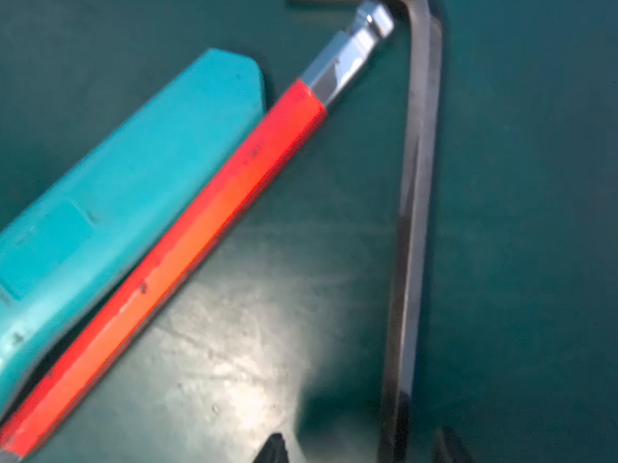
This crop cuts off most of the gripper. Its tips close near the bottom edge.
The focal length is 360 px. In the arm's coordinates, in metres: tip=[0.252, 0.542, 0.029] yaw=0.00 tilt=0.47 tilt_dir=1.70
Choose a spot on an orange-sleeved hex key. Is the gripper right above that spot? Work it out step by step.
Orange-sleeved hex key: pixel (295, 116)
Where the gripper would land: (349, 440)
Gap right in the image ≈ -0.013 m
Gap up in the image ≈ 0.085 m
Image right, in the arm's axes = (cos(yaw), sin(yaw)) = (cos(0.00), sin(0.00)) = (1.000, 0.000)
Image up, in the arm's axes = (-sin(yaw), cos(yaw)) = (0.000, 1.000)
Move = gap right × image right + gap up × image up = -0.013 × (1.000, 0.000) + 0.085 × (0.000, 1.000) = (-0.013, 0.085) m
Goal = tip + move = (0.252, 0.542) + (-0.013, 0.085) = (0.239, 0.627) m
Distance to move = √((-0.013)² + 0.085²) = 0.086 m
Lined up (within 0.02 m)? 0.086 ≥ 0.02, so no
